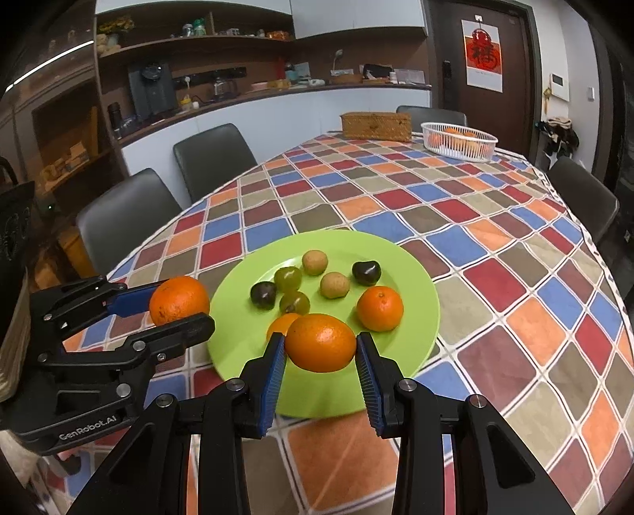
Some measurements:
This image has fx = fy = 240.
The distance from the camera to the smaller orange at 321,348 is 11.1 centimetres.
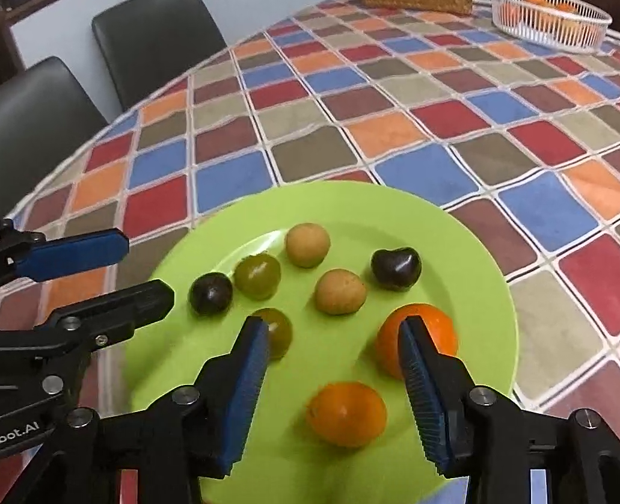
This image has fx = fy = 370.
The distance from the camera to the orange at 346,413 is 14.5 centimetres.
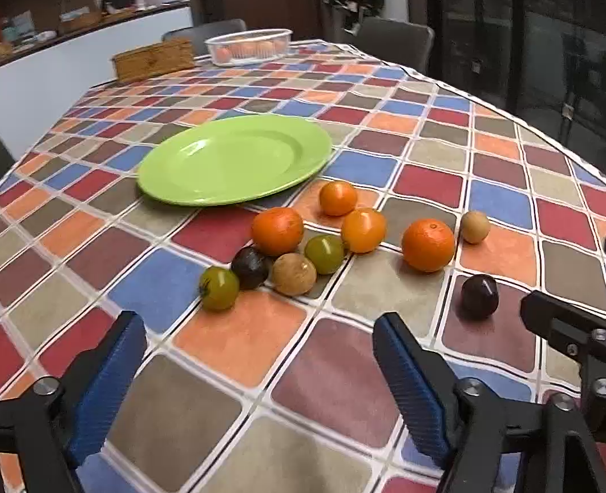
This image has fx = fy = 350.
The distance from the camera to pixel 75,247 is 29.1 centimetres.
